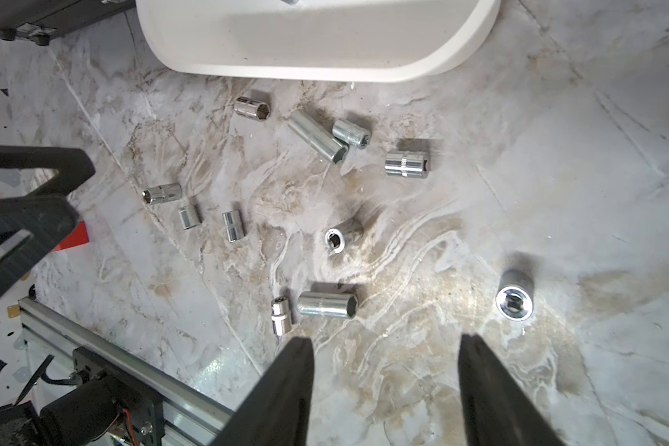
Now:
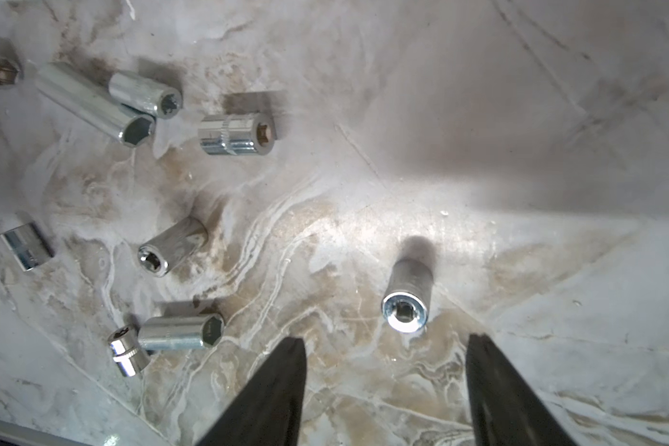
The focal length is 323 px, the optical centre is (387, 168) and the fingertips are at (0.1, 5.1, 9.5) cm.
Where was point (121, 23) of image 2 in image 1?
[343, 90]
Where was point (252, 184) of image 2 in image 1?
[405, 200]
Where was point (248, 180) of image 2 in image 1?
[402, 196]
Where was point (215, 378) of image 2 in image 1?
[337, 353]
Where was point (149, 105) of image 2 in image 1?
[356, 140]
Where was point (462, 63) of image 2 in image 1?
[571, 133]
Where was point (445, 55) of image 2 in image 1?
[560, 127]
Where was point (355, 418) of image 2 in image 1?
[449, 410]
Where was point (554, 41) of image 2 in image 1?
[640, 125]
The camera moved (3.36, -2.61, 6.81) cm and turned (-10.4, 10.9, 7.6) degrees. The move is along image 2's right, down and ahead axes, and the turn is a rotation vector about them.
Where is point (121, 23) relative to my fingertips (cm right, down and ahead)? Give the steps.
Match in image 1: (343, 90)
Lens distortion: small
Without the rotation = (343, 90) rotated by (10.4, -10.9, -7.6) degrees = (257, 30)
Shift in x = 257 - 121 = 136 px
Pixels from centre = 257 - 387 = -130 px
Depth = (focal length × move right - pixels from centre × move ahead) / shift = (323 × 3.36 - (-130) × 6.81) / 136 = (1085.28 - (-885.3)) / 136 = 1970.58 / 136 = 14.5 cm
Right of the camera ≈ -12.0 cm
Down from the camera ≈ -6.2 cm
From the fingertips = (right, down, depth) - fingertips = (-12.0, -6.2, 14.5) - (0.1, 5.1, 9.5) = (-12.1, -11.3, 5.0) cm
Between the fingers? no
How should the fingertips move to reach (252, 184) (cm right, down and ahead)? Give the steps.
Match in image 1: (405, 200)
Lens distortion: small
Without the rotation = (405, 200) rotated by (10.4, -10.9, -7.6) degrees = (343, 143)
Shift in x = 343 - 252 = 91 px
Pixels from centre = 343 - 387 = -44 px
Depth = (focal length × move right - pixels from centre × move ahead) / shift = (323 × 3.36 - (-44) × 6.81) / 91 = (1085.28 - (-299.64)) / 91 = 1384.92 / 91 = 15.2 cm
Right of the camera = (x - centre x) × depth / focal length = (252 - 387) × 15.2 / 323 = -6.4 cm
Down from the camera = (y - centre y) × depth / focal length = (184 - 168) × 15.2 / 323 = 0.8 cm
From the fingertips = (right, down, depth) - fingertips = (-6.4, 0.8, 15.2) - (0.1, 5.1, 9.5) = (-6.5, -4.3, 5.7) cm
Between the fingers? no
